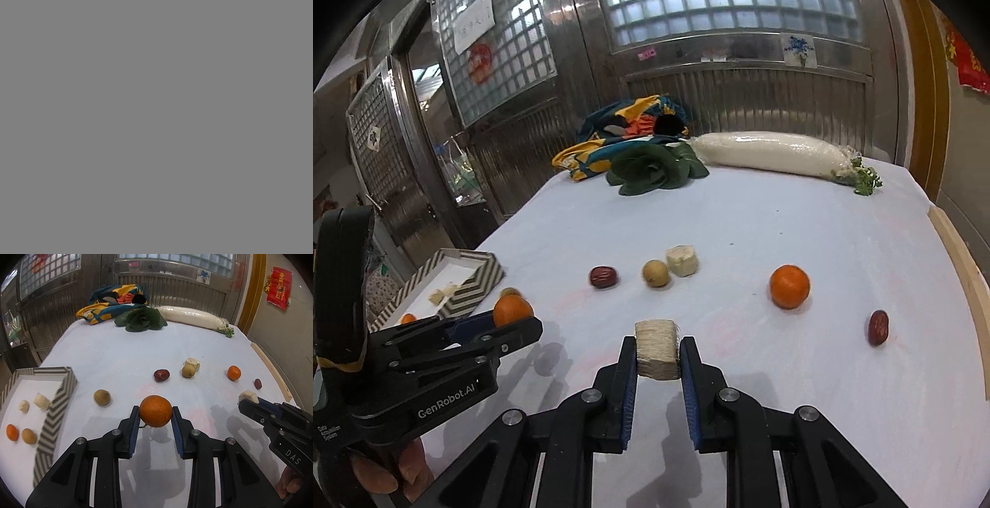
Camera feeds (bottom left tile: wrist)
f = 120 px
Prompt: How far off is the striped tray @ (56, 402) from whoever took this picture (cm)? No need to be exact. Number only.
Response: 13

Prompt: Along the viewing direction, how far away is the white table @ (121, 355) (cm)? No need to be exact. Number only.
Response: 26

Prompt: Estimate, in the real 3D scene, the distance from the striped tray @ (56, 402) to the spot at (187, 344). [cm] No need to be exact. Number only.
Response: 33

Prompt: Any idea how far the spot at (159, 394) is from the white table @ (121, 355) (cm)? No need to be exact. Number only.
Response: 13

